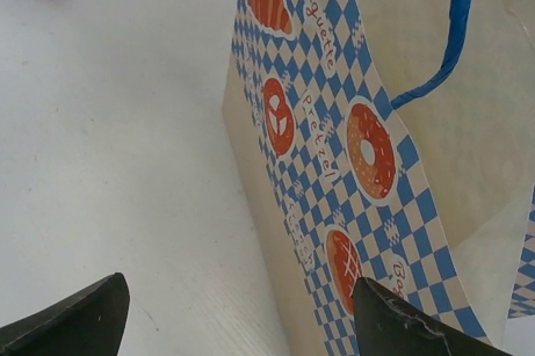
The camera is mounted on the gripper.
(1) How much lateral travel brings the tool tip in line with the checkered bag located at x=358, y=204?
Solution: right by 57 mm
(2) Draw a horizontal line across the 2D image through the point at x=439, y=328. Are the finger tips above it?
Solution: yes
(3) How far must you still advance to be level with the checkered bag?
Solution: 82 mm
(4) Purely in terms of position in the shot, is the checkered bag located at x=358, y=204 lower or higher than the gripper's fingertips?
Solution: higher
